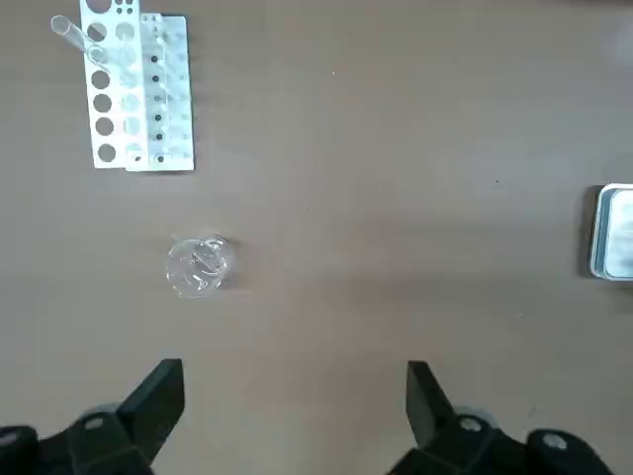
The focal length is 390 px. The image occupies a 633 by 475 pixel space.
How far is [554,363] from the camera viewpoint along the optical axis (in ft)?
2.097

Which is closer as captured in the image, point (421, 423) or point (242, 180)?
point (421, 423)

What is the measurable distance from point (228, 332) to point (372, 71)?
1.509 ft

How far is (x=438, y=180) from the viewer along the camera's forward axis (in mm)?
596

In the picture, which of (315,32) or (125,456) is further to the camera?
(315,32)

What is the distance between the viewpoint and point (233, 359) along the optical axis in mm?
621

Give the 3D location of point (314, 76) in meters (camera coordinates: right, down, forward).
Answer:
(-0.006, -0.248, 0.571)

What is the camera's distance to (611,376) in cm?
64.5

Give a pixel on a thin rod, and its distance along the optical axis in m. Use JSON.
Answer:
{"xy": [72, 33], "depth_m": 0.399}

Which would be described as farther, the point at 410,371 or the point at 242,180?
the point at 242,180

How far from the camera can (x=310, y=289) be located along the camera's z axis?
2.002 ft

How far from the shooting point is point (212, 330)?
0.614m

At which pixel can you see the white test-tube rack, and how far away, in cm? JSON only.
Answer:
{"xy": [134, 93], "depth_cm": 47.5}

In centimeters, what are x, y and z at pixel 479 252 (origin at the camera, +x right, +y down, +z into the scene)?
(25.8, 1.6, 61.2)

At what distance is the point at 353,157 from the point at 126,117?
1.036 ft

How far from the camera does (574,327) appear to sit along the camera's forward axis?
0.632 m

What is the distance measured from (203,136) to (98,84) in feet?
0.488

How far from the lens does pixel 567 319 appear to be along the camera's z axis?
2.068 ft

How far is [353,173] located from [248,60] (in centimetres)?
22.8
